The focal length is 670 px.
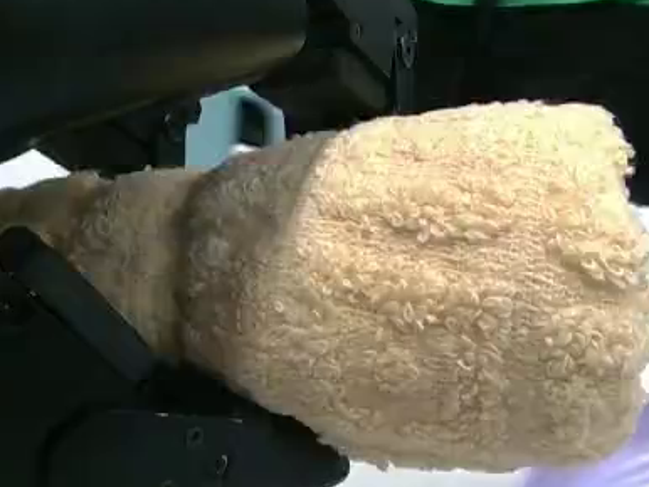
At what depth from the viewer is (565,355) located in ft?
0.28

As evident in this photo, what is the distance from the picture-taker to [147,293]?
0.321 feet

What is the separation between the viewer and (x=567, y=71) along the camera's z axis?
2.312 feet

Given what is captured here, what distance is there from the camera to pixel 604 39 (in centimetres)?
68.3

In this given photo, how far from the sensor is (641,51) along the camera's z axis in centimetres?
67.6

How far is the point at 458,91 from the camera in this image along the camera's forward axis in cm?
75.0
